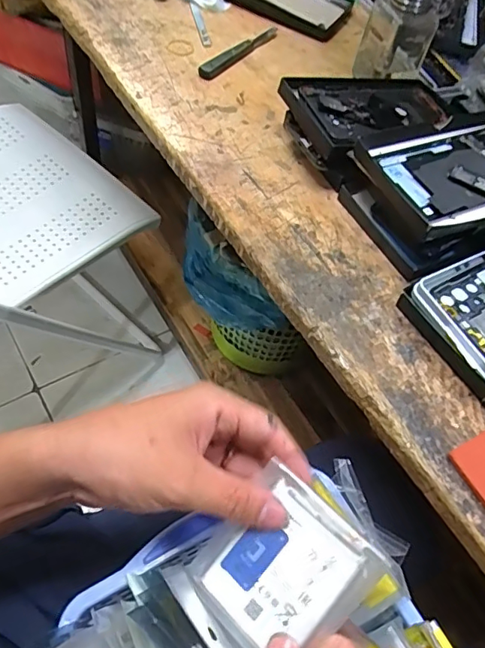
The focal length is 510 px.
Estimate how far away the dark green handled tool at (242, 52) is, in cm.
55.2
